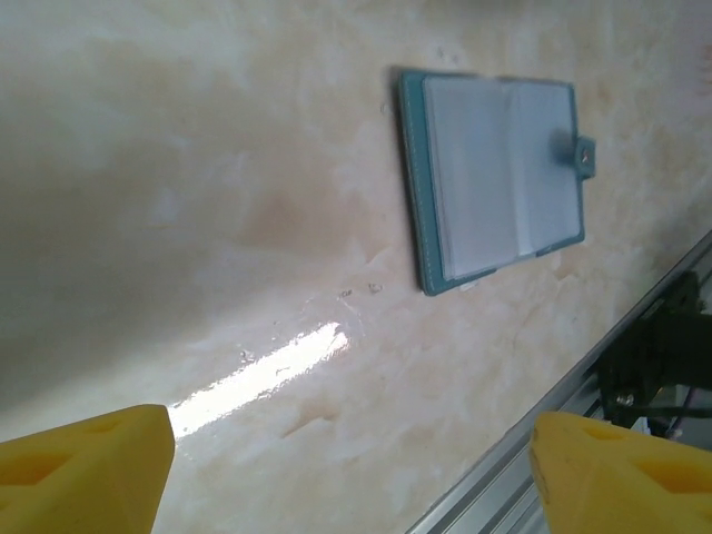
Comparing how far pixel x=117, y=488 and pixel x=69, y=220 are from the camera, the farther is pixel x=69, y=220.
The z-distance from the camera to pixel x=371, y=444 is 20 cm.
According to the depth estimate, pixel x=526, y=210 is 25 cm from the camera.
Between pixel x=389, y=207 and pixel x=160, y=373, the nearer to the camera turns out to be pixel x=160, y=373.
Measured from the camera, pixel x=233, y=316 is 16 cm away.
